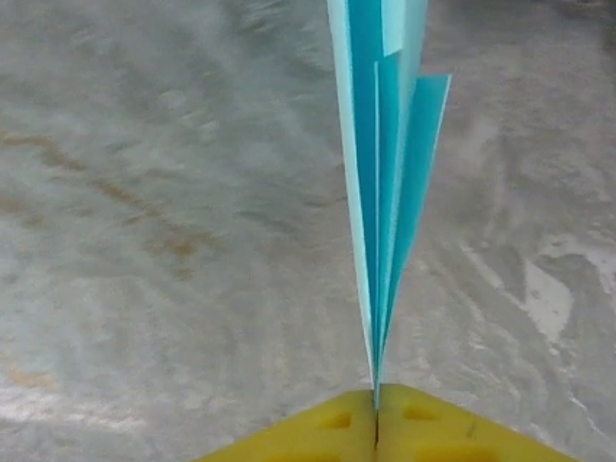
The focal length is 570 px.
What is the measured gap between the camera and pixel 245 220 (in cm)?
16.3

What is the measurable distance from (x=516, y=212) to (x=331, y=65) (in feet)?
0.280

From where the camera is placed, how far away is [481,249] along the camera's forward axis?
7.57 inches

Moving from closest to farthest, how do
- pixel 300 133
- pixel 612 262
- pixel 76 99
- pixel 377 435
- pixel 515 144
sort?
pixel 377 435 < pixel 76 99 < pixel 300 133 < pixel 515 144 < pixel 612 262

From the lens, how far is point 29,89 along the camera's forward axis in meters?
0.140

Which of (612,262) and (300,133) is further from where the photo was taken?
(612,262)

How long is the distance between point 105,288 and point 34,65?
0.058 metres

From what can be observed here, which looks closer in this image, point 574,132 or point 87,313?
point 87,313

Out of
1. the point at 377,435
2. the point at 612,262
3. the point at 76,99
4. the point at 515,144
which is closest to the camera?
the point at 377,435

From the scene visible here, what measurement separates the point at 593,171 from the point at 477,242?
0.189 feet

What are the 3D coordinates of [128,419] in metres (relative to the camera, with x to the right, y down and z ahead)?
(-0.048, 0.051, 0.162)

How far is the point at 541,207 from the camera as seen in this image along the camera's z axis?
19.8 cm

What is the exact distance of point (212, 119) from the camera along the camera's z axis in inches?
6.09

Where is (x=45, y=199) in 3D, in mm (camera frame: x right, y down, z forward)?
(-64, -8, 146)

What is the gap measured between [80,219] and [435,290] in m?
0.110

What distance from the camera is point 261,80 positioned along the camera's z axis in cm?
15.7

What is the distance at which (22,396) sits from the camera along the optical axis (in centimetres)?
15.2

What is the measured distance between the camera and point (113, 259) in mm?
153

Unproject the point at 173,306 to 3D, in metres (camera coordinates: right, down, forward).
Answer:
(-0.036, 0.020, 0.161)

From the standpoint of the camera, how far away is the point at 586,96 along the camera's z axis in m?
0.196

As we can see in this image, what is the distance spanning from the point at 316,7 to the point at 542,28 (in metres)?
0.083

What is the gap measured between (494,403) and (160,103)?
156 millimetres
